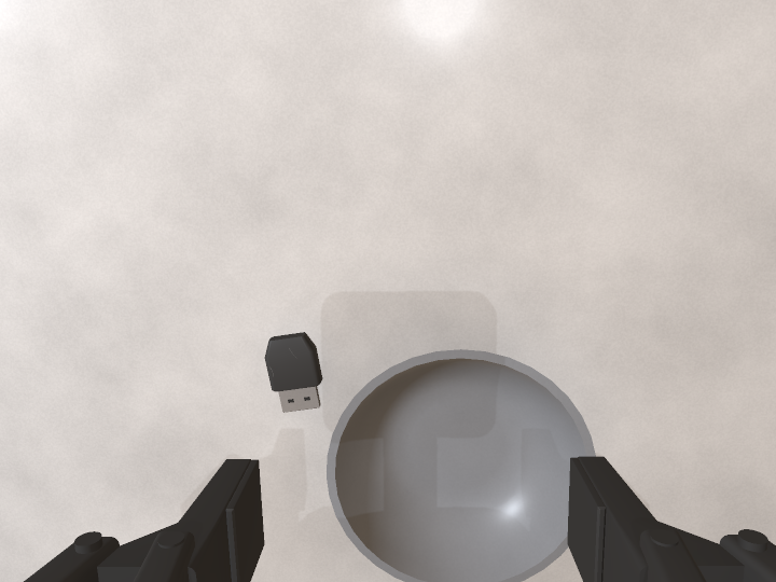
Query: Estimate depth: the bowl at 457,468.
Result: approx. 0.240 m
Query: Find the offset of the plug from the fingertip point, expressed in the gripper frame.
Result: 0.042 m left, then 0.005 m up, then 0.081 m forward
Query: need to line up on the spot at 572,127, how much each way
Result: 0.053 m right, then 0.090 m up
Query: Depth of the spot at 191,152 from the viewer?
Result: approx. 0.223 m
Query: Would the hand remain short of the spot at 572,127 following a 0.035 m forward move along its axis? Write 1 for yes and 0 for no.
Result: 1
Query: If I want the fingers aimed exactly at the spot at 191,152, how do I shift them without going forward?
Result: 0.077 m left, then 0.082 m up
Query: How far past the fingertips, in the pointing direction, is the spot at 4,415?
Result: approx. 0.092 m
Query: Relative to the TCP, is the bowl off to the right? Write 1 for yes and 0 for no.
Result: 1
